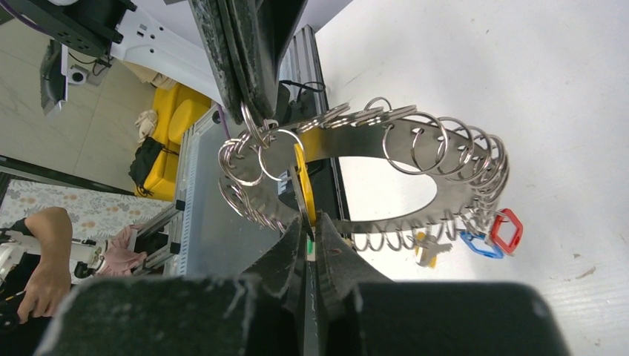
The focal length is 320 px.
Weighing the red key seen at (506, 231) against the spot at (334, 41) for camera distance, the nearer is the red key seen at (506, 231).
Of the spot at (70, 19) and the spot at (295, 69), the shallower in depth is the spot at (70, 19).
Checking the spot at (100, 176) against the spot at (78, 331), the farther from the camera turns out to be the spot at (100, 176).
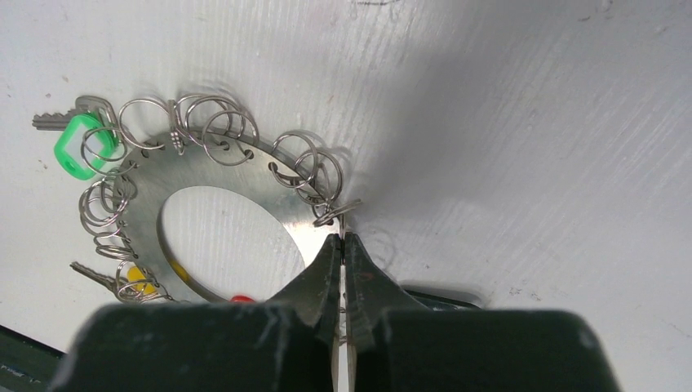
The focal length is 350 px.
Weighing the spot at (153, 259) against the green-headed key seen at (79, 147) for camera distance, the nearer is the green-headed key seen at (79, 147).
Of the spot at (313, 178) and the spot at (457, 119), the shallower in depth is the spot at (457, 119).
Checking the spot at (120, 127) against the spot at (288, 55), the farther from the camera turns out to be the spot at (120, 127).
